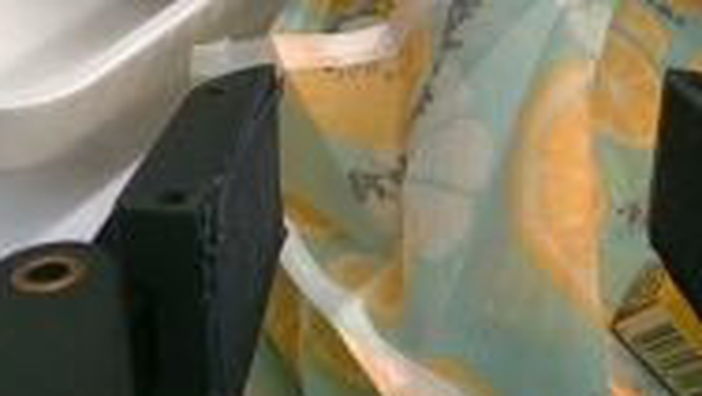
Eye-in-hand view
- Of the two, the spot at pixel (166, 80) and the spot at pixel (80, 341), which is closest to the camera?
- In the comparison between the spot at pixel (166, 80) and the spot at pixel (80, 341), the closer to the camera is the spot at pixel (80, 341).
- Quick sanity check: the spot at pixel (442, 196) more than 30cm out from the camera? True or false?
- false
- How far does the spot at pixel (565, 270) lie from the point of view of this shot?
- The estimated depth of the spot at pixel (565, 270) from the camera is 12.4cm.
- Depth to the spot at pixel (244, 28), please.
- The range from the camera to the spot at pixel (244, 28) is 20.0cm.
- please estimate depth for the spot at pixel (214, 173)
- Measured from the camera, the spot at pixel (214, 173) is 8.0cm away.
